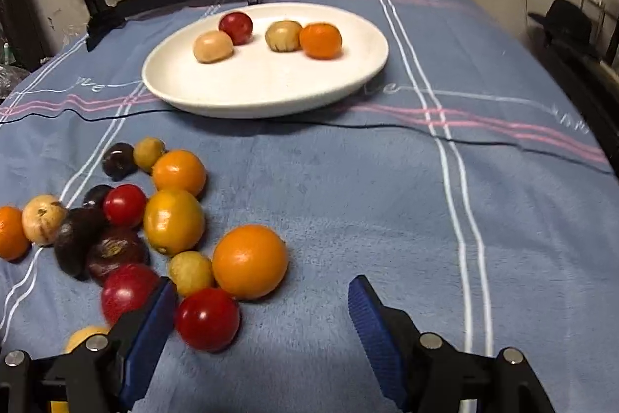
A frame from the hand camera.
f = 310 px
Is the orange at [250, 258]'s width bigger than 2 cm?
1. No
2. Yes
2

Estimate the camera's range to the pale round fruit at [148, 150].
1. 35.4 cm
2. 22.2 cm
2

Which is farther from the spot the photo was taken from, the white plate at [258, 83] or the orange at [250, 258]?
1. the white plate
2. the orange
1

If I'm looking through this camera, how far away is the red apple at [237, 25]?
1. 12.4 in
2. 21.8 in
1

